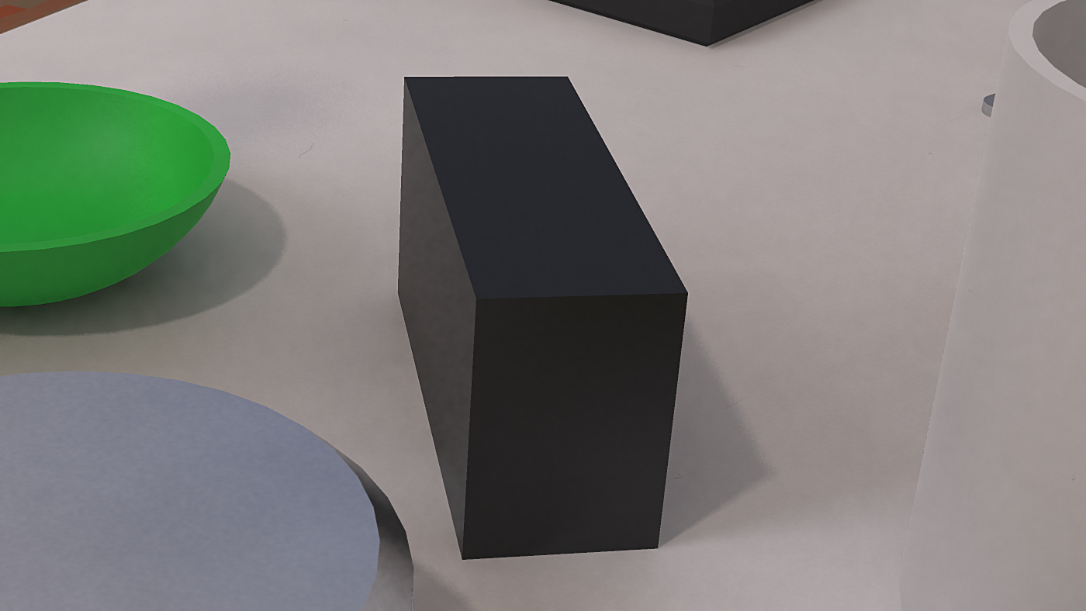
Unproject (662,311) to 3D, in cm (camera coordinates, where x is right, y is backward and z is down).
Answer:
(1.7, -24.0, 0.1)

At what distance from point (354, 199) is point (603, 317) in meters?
0.136

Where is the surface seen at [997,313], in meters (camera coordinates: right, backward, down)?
(0.057, -0.216, 0.001)

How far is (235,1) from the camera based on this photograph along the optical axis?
0.474 metres

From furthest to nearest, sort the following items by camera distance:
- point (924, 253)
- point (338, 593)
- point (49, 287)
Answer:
1. point (924, 253)
2. point (49, 287)
3. point (338, 593)

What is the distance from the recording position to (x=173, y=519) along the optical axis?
198 millimetres

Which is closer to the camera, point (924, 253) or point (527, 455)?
point (527, 455)

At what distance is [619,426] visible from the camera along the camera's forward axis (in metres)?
0.248

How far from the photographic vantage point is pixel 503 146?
0.923ft

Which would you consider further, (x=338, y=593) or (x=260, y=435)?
(x=260, y=435)

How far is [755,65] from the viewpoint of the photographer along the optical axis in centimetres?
45.5

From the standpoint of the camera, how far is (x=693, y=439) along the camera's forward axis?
28.8 cm

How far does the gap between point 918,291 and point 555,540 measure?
0.120 metres

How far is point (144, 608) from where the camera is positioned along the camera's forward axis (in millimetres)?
184

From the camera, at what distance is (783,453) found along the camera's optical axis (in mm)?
286

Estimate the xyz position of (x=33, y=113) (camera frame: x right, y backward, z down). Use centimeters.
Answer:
(-10.4, -35.0, -3.9)

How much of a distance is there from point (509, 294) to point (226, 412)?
4.2 centimetres

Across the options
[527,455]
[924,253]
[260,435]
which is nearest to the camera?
[260,435]

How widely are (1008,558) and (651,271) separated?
2.45 inches

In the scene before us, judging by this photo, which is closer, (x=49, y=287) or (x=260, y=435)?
(x=260, y=435)

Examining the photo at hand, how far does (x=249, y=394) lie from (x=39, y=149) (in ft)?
0.300

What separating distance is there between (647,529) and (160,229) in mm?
104

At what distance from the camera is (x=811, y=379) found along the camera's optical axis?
30.8cm
